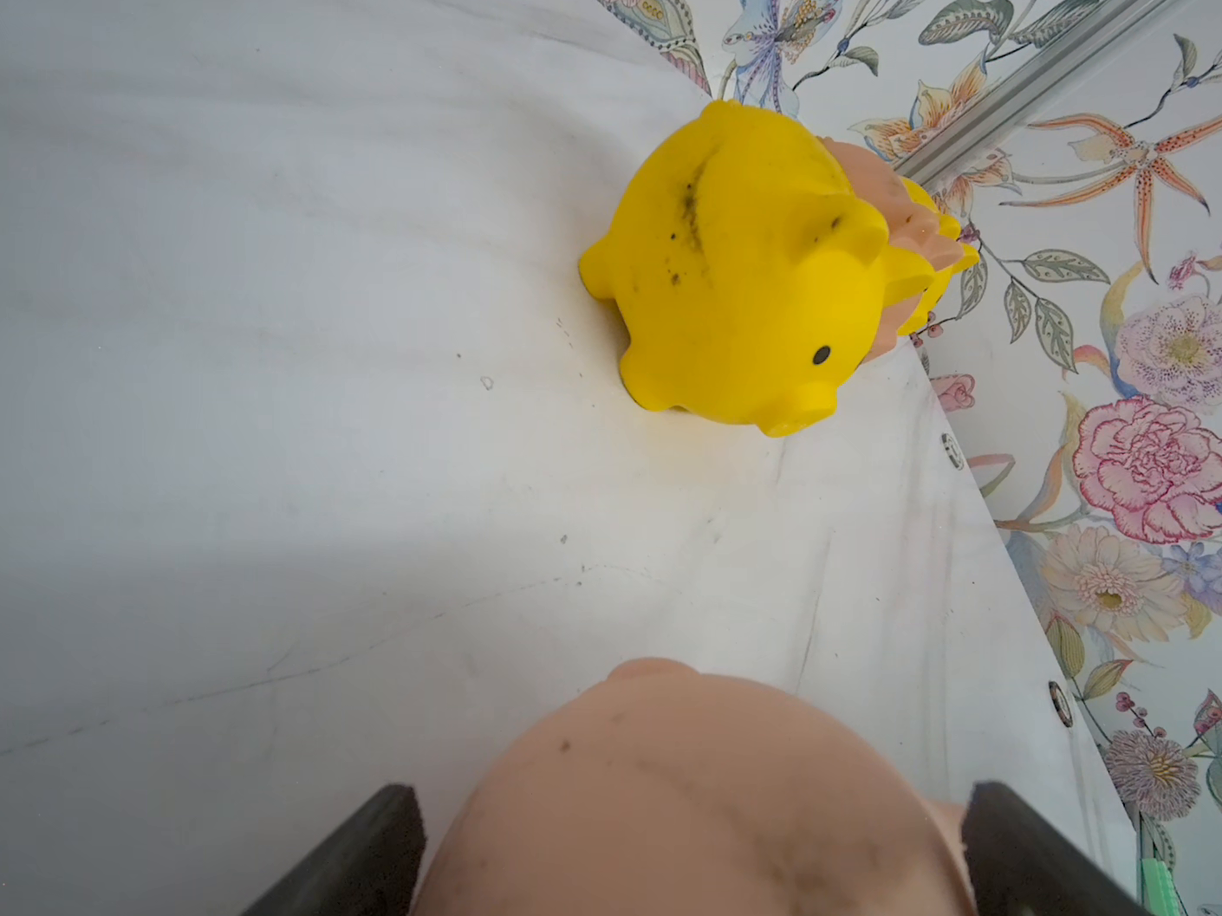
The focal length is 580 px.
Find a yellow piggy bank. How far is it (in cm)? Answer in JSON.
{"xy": [744, 264], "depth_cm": 18.9}
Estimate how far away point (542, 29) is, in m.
0.30
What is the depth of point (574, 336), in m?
0.22
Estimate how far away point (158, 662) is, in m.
0.10
